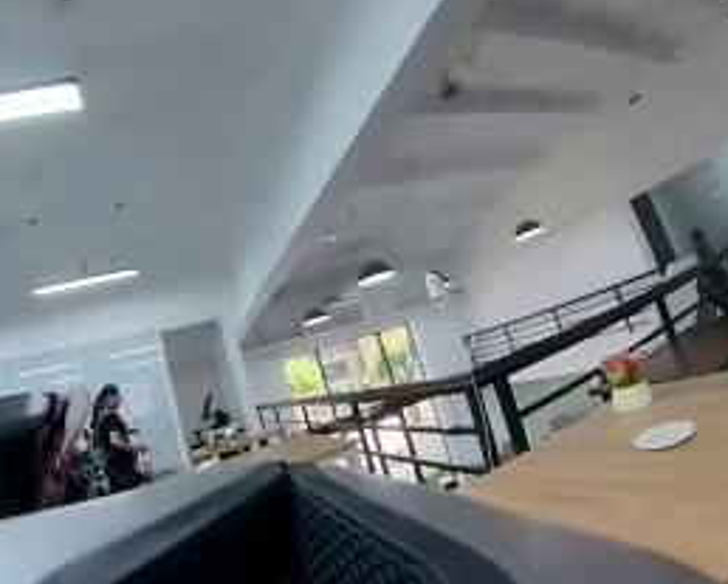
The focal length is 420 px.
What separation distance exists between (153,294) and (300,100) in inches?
167.18

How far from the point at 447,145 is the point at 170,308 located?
4.575 m

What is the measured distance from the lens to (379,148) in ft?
6.810

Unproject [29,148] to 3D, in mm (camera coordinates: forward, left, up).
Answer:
(2946, 2922, 1265)

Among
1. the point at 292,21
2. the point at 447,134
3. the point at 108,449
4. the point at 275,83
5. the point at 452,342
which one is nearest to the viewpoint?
the point at 292,21

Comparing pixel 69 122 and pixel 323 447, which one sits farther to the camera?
pixel 69 122

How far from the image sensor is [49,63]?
2.246 meters

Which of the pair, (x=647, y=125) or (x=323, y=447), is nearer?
(x=323, y=447)

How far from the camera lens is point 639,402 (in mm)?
1255

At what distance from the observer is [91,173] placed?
12.136 ft

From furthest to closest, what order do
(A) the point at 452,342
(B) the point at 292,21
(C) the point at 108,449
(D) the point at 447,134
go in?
1. (A) the point at 452,342
2. (D) the point at 447,134
3. (C) the point at 108,449
4. (B) the point at 292,21

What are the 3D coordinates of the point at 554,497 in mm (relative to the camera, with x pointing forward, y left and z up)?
(910, -439, -465)

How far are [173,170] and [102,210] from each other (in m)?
1.116

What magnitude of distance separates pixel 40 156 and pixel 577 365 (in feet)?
28.448

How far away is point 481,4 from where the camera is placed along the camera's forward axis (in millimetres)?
1280

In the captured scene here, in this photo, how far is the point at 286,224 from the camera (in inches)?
119.76

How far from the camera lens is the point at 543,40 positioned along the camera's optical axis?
3834 mm

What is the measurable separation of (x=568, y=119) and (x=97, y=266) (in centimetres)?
752.0

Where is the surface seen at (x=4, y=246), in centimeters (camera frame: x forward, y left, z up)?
(419.5, 446.8, 52.1)

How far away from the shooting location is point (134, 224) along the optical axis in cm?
502.7

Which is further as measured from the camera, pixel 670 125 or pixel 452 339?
pixel 452 339

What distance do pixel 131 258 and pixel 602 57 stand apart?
697.9 cm

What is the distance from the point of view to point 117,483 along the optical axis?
337.5cm
